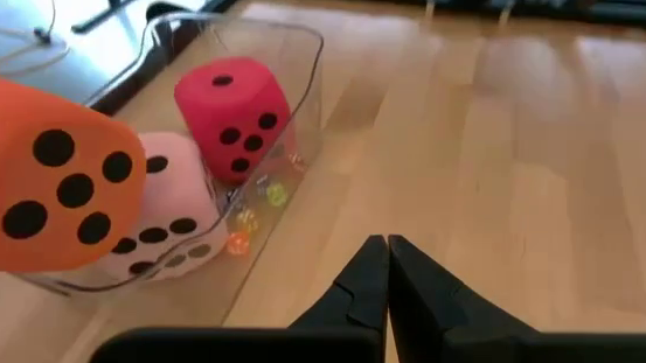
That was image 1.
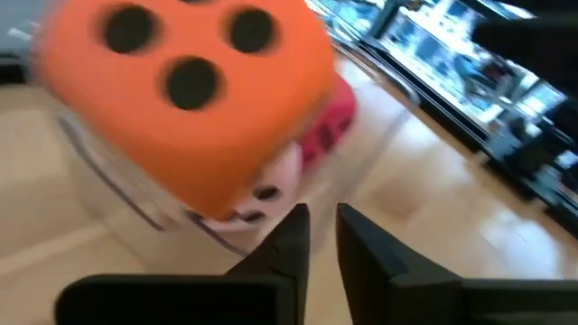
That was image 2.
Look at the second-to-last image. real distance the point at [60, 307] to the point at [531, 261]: 0.38m
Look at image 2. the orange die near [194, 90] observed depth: 0.09m
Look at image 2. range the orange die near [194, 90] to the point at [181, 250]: 0.17m
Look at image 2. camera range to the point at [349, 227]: 0.09m
